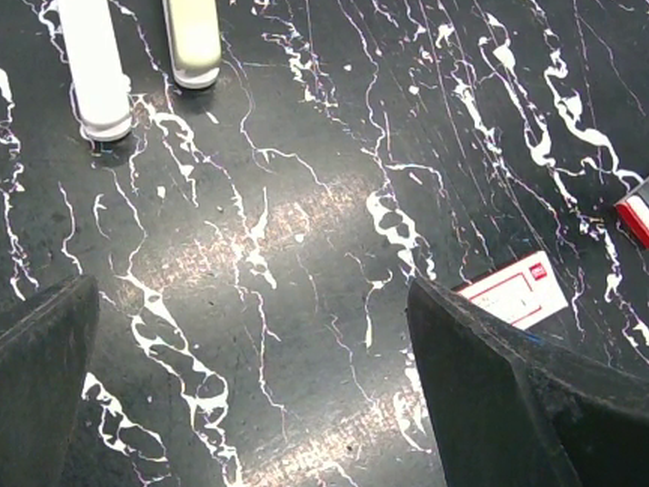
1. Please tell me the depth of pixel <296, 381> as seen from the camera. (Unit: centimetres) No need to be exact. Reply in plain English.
35cm.
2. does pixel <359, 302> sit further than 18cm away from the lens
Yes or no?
Yes
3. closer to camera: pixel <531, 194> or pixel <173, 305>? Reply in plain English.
The closer one is pixel <173, 305>.
